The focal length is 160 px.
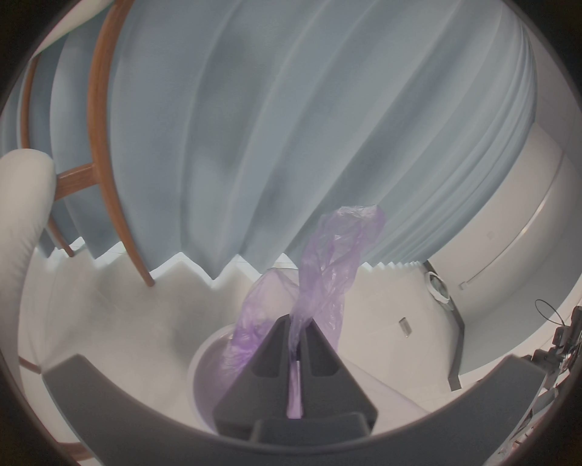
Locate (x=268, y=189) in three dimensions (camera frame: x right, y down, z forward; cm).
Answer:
(-5.3, -10.2, 35.5)

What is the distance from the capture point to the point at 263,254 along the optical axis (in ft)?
1.58

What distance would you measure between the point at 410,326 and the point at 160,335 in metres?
1.26

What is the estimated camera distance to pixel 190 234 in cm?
37.5

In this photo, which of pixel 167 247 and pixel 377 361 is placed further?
pixel 377 361

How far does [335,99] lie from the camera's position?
21.6cm

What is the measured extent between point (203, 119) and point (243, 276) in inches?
19.25

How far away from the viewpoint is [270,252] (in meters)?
0.46

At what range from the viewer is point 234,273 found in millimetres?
536

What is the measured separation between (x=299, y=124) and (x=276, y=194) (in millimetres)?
158

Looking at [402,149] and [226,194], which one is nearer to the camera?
[226,194]

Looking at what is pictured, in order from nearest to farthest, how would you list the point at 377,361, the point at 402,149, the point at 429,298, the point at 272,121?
the point at 272,121, the point at 402,149, the point at 377,361, the point at 429,298

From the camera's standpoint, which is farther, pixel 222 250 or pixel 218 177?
pixel 222 250

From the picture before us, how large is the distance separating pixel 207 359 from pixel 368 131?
1.456ft

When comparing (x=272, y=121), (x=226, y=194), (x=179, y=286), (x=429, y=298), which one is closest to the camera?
(x=272, y=121)

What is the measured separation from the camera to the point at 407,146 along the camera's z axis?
1.001 ft

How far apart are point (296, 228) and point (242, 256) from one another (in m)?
0.24

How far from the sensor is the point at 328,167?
285 millimetres

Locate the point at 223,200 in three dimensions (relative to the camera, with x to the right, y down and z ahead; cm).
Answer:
(-12.1, -5.9, 26.5)

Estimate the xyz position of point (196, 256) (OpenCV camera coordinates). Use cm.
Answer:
(-28.0, 6.9, 42.0)

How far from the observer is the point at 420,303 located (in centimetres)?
99.3

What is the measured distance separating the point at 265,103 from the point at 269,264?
0.43 metres

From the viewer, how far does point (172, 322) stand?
0.34m
